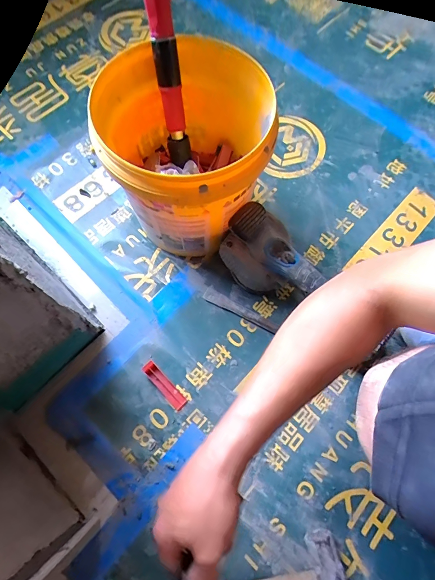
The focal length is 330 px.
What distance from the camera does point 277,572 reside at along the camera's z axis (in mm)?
454

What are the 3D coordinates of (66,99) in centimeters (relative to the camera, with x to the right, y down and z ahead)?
(-33.2, -41.7, 72.3)

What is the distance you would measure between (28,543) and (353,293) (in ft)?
1.430

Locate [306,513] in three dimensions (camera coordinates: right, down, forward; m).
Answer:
(0.129, 0.324, 0.479)

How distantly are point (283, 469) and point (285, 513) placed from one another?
0.058m

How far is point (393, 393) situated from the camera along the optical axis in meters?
0.216

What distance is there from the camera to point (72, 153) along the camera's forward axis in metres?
0.670

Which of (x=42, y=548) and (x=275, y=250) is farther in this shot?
(x=275, y=250)

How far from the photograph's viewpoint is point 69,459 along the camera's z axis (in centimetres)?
50.1

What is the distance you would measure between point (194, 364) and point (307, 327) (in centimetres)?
27.5

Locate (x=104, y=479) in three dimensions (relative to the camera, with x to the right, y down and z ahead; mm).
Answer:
(-167, 281, 488)

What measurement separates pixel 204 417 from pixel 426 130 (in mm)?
732

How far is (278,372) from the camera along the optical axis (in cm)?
31.1

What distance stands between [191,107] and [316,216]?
0.298 metres

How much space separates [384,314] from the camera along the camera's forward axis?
0.963ft

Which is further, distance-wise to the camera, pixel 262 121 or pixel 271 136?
pixel 262 121

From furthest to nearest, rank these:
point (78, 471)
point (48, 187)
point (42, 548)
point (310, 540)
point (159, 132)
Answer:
1. point (48, 187)
2. point (159, 132)
3. point (78, 471)
4. point (310, 540)
5. point (42, 548)

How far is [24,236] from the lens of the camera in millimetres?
621

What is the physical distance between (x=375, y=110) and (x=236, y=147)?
368 millimetres

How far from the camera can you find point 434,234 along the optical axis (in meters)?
0.636

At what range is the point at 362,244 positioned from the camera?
0.623 meters

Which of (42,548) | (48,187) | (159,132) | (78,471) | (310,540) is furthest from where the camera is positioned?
(48,187)
